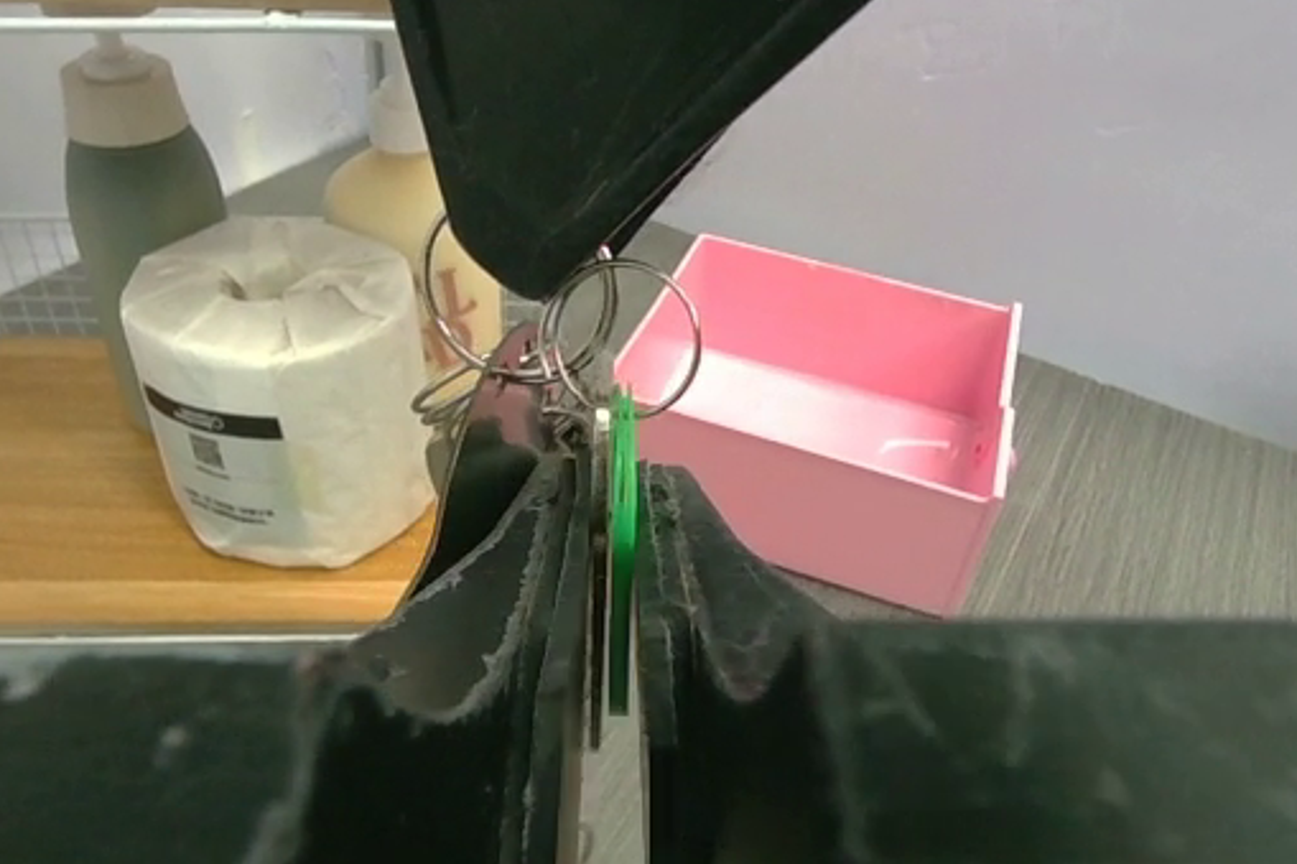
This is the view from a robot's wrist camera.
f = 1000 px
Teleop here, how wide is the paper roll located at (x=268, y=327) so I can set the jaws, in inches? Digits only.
4.0

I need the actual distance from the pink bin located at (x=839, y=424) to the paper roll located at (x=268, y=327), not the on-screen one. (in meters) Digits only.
0.291

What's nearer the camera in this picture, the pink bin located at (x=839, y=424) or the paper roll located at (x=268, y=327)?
paper roll

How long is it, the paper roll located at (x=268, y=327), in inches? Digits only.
5.6

